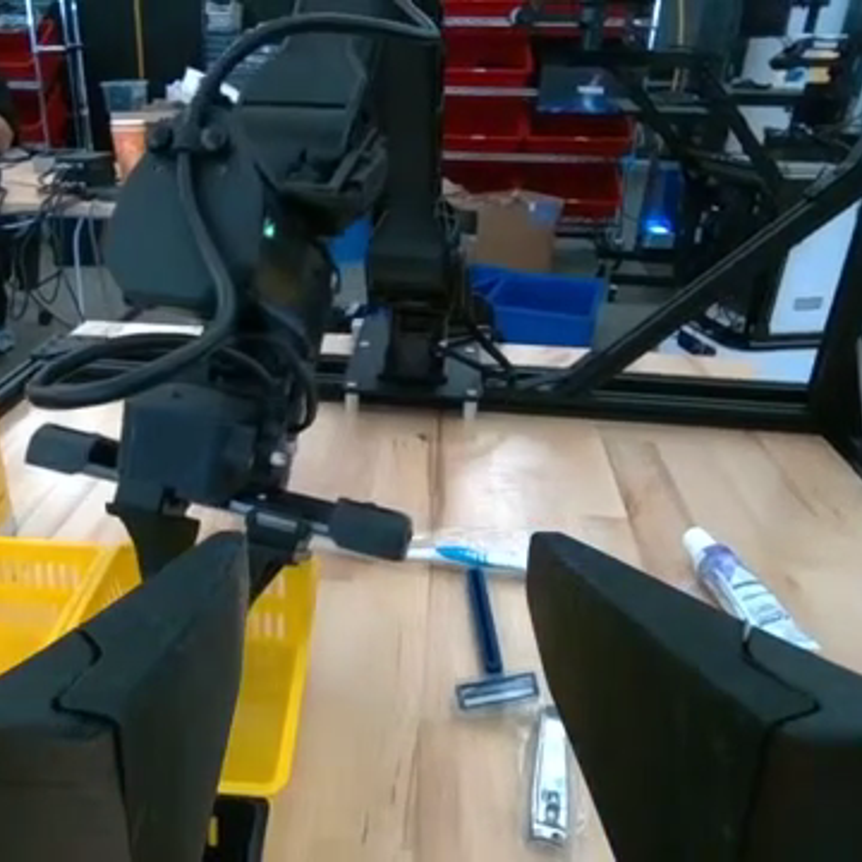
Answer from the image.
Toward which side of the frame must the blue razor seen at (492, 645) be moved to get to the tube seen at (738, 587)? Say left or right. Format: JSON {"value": "right"}
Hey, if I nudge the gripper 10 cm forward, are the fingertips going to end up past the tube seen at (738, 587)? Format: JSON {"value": false}
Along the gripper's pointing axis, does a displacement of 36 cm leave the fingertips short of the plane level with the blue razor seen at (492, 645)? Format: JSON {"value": false}
